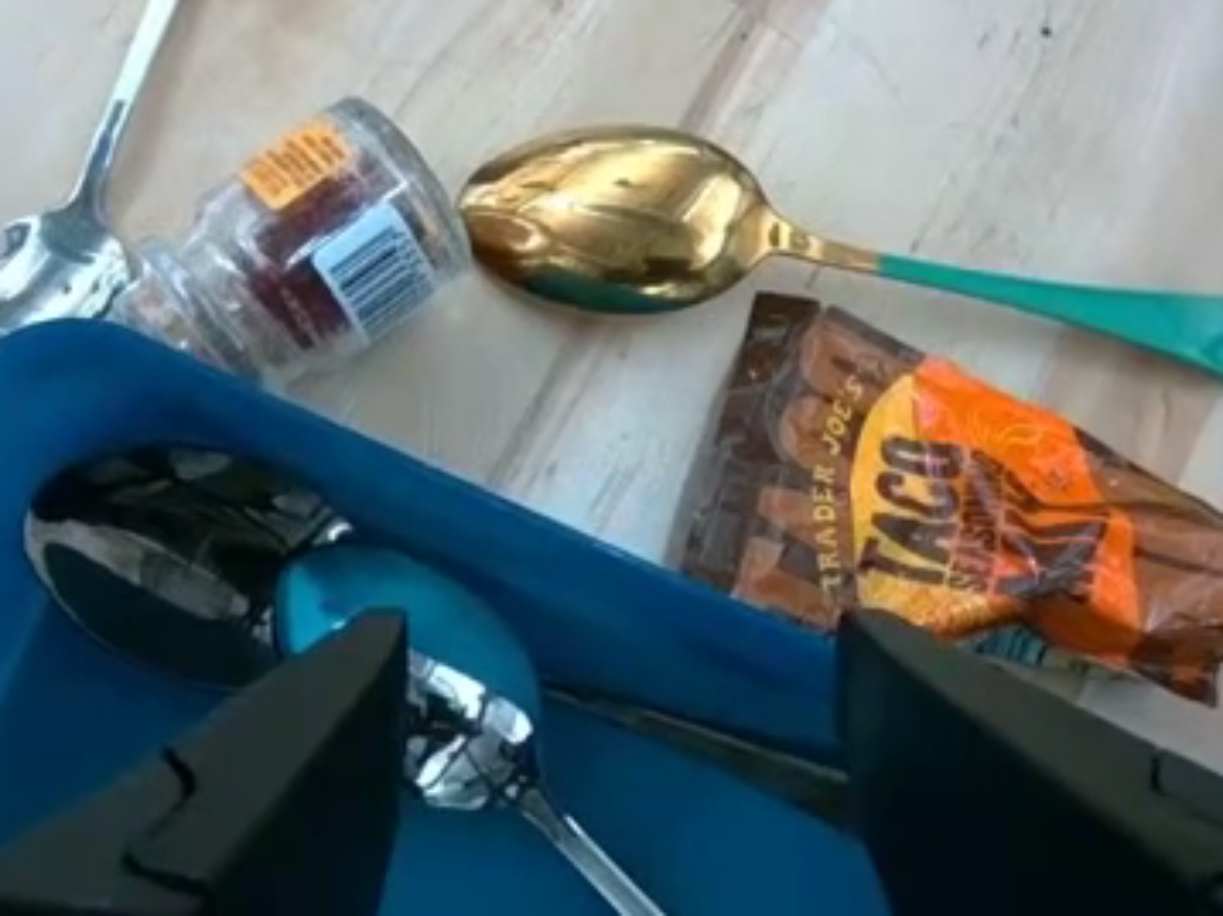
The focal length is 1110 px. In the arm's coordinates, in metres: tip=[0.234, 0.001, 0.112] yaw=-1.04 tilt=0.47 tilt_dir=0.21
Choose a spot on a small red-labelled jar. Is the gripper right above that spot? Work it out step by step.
Small red-labelled jar: pixel (322, 247)
Spot straight below the gripper: (507, 612)
Gap right in the image ≈ -0.034 m
Gap up in the image ≈ 0.065 m
Image right, in the arm's axes = (cos(yaw), sin(yaw)) = (cos(-1.04), sin(-1.04)) = (0.506, -0.862)
Image up, in the arm's axes = (-sin(yaw), cos(yaw)) = (0.862, 0.506)
Move = gap right · image right + gap up · image up = -0.034 · (0.506, -0.862) + 0.065 · (0.862, 0.506) = (0.039, 0.062) m
New position = tip + move = (0.234, 0.001) + (0.039, 0.062) = (0.273, 0.063) m
Length of the move = √(0.039² + 0.062²) = 0.073 m
Lined up (within 0.02 m)? 0.073 ≥ 0.02, so no
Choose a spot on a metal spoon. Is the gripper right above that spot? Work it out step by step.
Metal spoon: pixel (616, 213)
Spot straight below the gripper: (507, 612)
Gap right in the image ≈ 0.027 m
Gap up in the image ≈ 0.083 m
Image right, in the arm's axes = (cos(yaw), sin(yaw)) = (cos(-1.04), sin(-1.04)) = (0.506, -0.862)
Image up, in the arm's axes = (-sin(yaw), cos(yaw)) = (0.862, 0.506)
Move = gap right · image right + gap up · image up = 0.027 · (0.506, -0.862) + 0.083 · (0.862, 0.506) = (0.085, 0.019) m
New position = tip + move = (0.234, 0.001) + (0.085, 0.019) = (0.319, 0.020) m
Length of the move = √(0.085² + 0.019²) = 0.087 m
Lined up (within 0.02 m)? 0.087 ≥ 0.02, so no
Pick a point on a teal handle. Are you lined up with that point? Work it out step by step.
Teal handle: pixel (1211, 329)
Spot straight below the gripper: (507, 612)
Gap right in the image ≈ 0.171 m
Gap up in the image ≈ 0.063 m
Image right, in the arm's axes = (cos(yaw), sin(yaw)) = (cos(-1.04), sin(-1.04)) = (0.506, -0.862)
Image up, in the arm's axes = (-sin(yaw), cos(yaw)) = (0.862, 0.506)
Move = gap right · image right + gap up · image up = 0.171 · (0.506, -0.862) + 0.063 · (0.862, 0.506) = (0.141, -0.116) m
New position = tip + move = (0.234, 0.001) + (0.141, -0.116) = (0.375, -0.115) m
Length of the move = √(0.141² + (-0.116)²) = 0.183 m
Lined up (within 0.02 m)? 0.183 ≥ 0.02, so no
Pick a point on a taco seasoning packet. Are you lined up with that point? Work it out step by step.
Taco seasoning packet: pixel (900, 493)
Spot straight below the gripper: (507, 612)
Gap right in the image ≈ 0.087 m
Gap up in the image ≈ 0.023 m
Image right, in the arm's axes = (cos(yaw), sin(yaw)) = (cos(-1.04), sin(-1.04)) = (0.506, -0.862)
Image up, in the arm's axes = (-sin(yaw), cos(yaw)) = (0.862, 0.506)
Move = gap right · image right + gap up · image up = 0.087 · (0.506, -0.862) + 0.023 · (0.862, 0.506) = (0.064, -0.063) m
New position = tip + move = (0.234, 0.001) + (0.064, -0.063) = (0.298, -0.062) m
Length of the move = √(0.064² + (-0.063)²) = 0.090 m
Lined up (within 0.02 m)? 0.090 ≥ 0.02, so no
